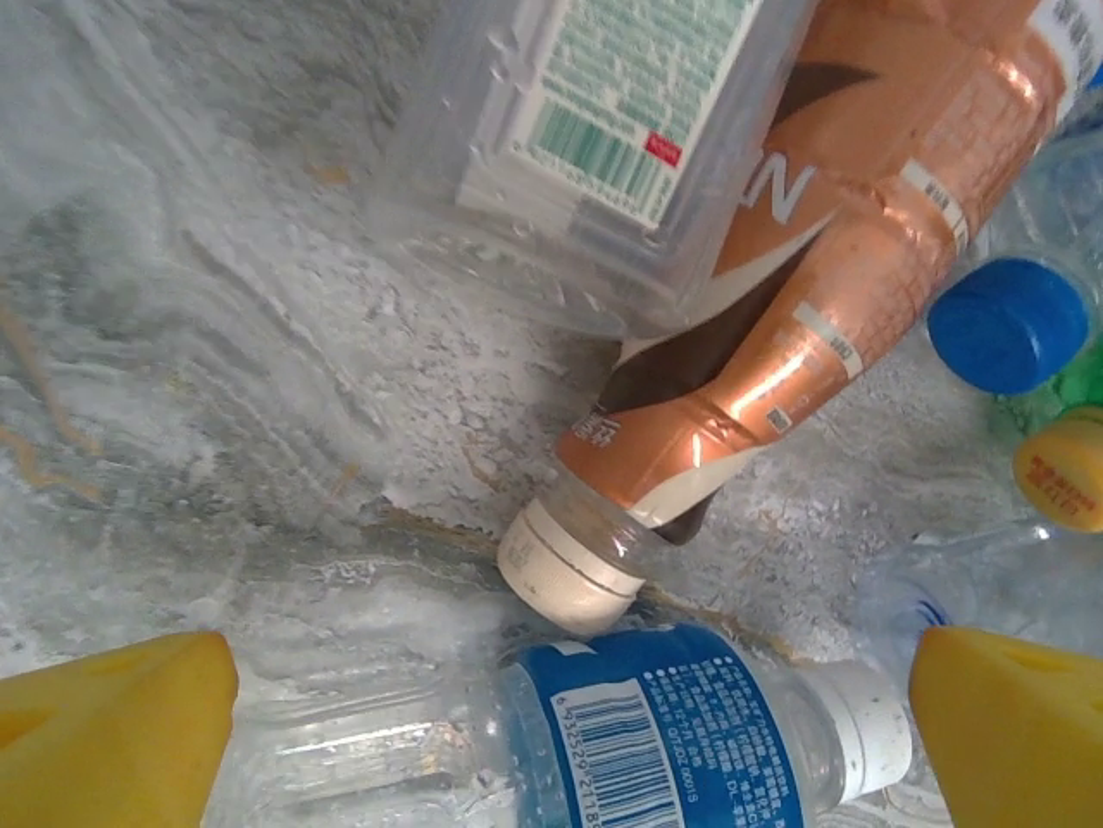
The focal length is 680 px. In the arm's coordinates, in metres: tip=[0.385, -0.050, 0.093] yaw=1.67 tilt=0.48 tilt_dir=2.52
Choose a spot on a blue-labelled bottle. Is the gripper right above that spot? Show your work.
Blue-labelled bottle: at (638, 728)
Spot straight below the gripper: (468, 531)
Gap right in the image ≈ 0.023 m
Gap up in the image ≈ -0.028 m
Image right, in the arm's axes = (cos(yaw), sin(yaw)) = (cos(1.67), sin(1.67)) = (-0.099, 0.995)
Image up, in the arm's axes = (-sin(yaw), cos(yaw)) = (-0.995, -0.099)
Move = gap right × image right + gap up × image up = 0.023 × (-0.099, 0.995) + (-0.028) × (-0.995, -0.099) = (0.026, 0.026) m
New position = tip + move = (0.385, -0.050) + (0.026, 0.026) = (0.411, -0.024) m
Length of the move = √(0.026² + 0.026²) = 0.037 m
Lined up (within 0.02 m)? 0.037 ≥ 0.02, so no
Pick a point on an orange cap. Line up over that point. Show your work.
Orange cap: at (1059, 461)
Spot straight below the gripper: (468, 531)
Gap right in the image ≈ 0.154 m
Gap up in the image ≈ 0.014 m
Image right, in the arm's axes = (cos(yaw), sin(yaw)) = (cos(1.67), sin(1.67)) = (-0.099, 0.995)
Image up, in the arm's axes = (-sin(yaw), cos(yaw)) = (-0.995, -0.099)
Move = gap right × image right + gap up × image up = 0.154 × (-0.099, 0.995) + 0.014 × (-0.995, -0.099) = (-0.029, 0.152) m
New position = tip + move = (0.385, -0.050) + (-0.029, 0.152) = (0.356, 0.102) m
Length of the move = √((-0.029)² + 0.152²) = 0.155 m
Already lined up (within 0.02 m)? 0.155 ≥ 0.02, so no
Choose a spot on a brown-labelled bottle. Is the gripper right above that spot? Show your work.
Brown-labelled bottle: at (917, 107)
Spot straight below the gripper: (468, 531)
Gap right in the image ≈ 0.071 m
Gap up in the image ≈ 0.086 m
Image right, in the arm's axes = (cos(yaw), sin(yaw)) = (cos(1.67), sin(1.67)) = (-0.099, 0.995)
Image up, in the arm's axes = (-sin(yaw), cos(yaw)) = (-0.995, -0.099)
Move = gap right × image right + gap up × image up = 0.071 × (-0.099, 0.995) + 0.086 × (-0.995, -0.099) = (-0.093, 0.062) m
New position = tip + move = (0.385, -0.050) + (-0.093, 0.062) = (0.292, 0.012) m
Length of the move = √((-0.093)² + 0.062²) = 0.112 m
Lined up (within 0.02 m)? 0.112 ≥ 0.02, so no
